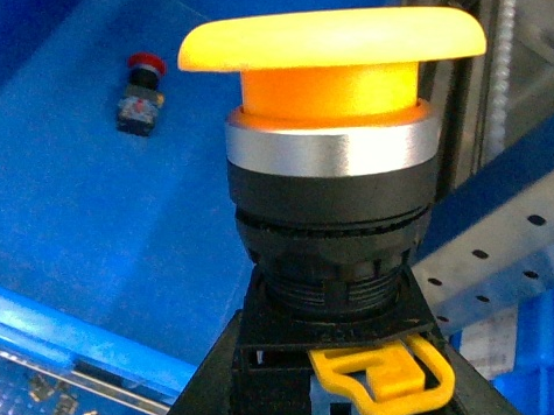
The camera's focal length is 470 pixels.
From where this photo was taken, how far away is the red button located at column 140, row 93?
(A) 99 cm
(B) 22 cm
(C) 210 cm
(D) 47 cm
(D) 47 cm
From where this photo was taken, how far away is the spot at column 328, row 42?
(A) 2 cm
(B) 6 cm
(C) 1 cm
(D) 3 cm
(B) 6 cm
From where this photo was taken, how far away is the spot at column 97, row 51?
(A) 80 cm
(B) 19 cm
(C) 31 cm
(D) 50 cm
(D) 50 cm
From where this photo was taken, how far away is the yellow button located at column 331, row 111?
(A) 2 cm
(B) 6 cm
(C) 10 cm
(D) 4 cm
(B) 6 cm
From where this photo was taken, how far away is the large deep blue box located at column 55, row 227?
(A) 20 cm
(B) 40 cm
(B) 40 cm
